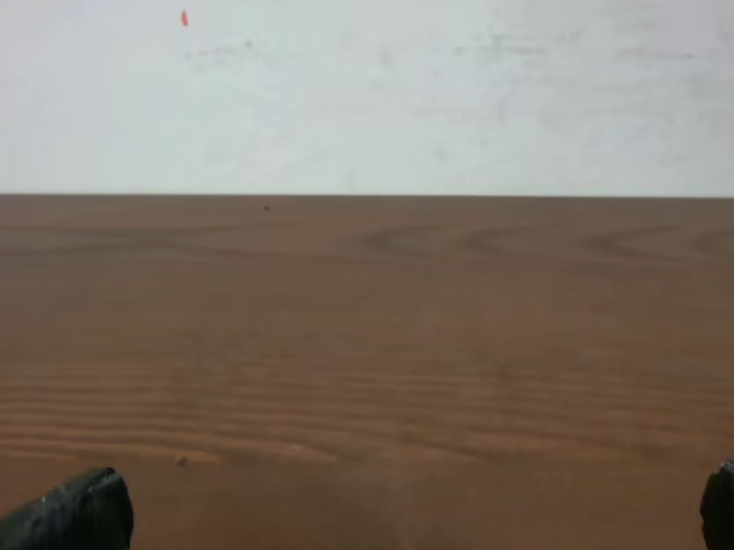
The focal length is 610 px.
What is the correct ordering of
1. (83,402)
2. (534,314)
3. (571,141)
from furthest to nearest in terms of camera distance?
(571,141)
(534,314)
(83,402)

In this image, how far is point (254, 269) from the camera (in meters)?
0.504

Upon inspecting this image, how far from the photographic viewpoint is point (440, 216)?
1.904 feet

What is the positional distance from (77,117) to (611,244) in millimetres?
517

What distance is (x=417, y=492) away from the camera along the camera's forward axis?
30.1cm

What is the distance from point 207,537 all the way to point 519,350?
219 mm

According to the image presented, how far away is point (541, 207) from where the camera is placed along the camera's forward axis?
59.2cm

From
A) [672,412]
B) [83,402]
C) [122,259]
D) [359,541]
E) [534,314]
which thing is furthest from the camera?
[122,259]

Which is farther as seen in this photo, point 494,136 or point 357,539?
point 494,136

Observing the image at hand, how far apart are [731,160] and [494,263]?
0.295 m

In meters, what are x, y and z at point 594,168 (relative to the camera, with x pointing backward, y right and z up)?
(-0.596, 0.229, 0.108)

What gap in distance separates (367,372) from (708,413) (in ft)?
0.673

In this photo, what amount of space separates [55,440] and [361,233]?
294mm

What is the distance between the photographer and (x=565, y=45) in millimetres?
540

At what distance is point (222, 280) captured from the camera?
49.0cm

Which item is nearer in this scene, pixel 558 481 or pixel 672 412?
pixel 558 481

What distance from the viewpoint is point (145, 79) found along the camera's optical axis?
58.8 centimetres

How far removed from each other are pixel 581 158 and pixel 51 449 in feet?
1.654

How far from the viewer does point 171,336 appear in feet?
1.399

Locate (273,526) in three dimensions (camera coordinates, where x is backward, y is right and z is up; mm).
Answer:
(-289, -43, -118)

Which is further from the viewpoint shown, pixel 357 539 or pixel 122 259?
pixel 122 259

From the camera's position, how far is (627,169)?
0.595 metres

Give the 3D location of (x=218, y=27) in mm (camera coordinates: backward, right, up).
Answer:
(-558, -131, 221)
